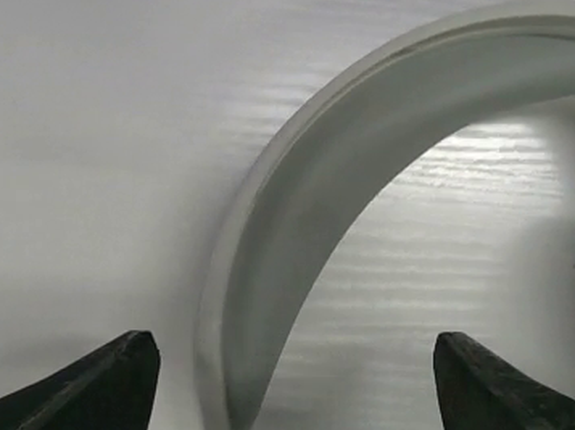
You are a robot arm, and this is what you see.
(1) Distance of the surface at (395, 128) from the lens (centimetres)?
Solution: Approx. 17.9cm.
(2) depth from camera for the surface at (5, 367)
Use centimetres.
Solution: Approx. 18.1cm.
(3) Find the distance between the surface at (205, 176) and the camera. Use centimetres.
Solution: Approx. 18.9cm.
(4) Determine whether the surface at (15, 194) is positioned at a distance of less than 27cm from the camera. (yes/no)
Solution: Yes.
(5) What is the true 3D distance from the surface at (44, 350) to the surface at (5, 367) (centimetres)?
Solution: Approx. 1.2cm.
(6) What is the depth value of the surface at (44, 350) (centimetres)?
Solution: Approx. 18.3cm.
